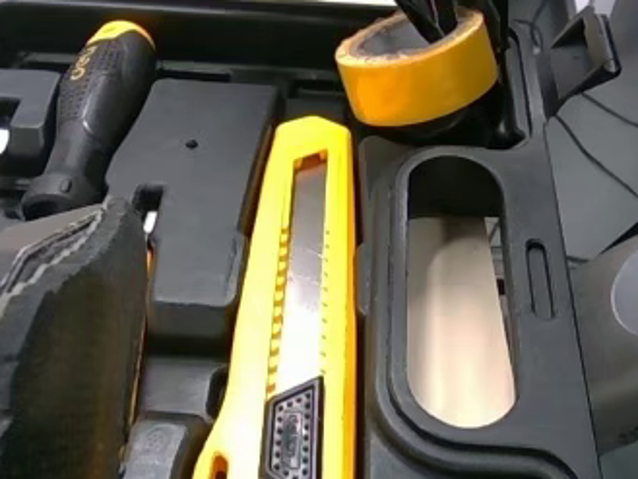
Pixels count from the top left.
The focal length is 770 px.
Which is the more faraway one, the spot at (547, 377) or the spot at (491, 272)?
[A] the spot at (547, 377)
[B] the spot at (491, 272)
[B]
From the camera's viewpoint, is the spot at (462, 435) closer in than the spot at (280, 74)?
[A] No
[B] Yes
[B]
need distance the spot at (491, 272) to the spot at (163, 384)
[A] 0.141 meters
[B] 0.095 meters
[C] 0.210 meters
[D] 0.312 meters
[B]
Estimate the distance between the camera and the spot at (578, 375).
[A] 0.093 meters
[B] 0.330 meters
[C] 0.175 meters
[C]
